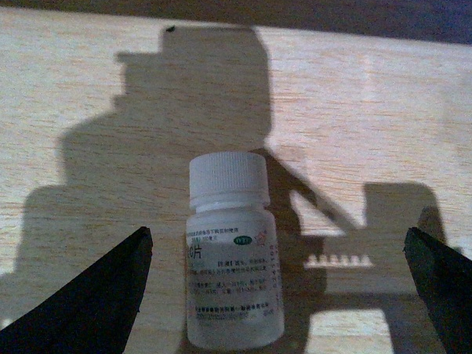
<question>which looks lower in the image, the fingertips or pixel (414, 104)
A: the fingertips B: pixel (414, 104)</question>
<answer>A</answer>
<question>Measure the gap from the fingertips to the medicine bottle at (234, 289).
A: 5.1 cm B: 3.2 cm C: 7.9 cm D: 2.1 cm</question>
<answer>D</answer>
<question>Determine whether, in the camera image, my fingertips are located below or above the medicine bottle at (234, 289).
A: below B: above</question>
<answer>B</answer>
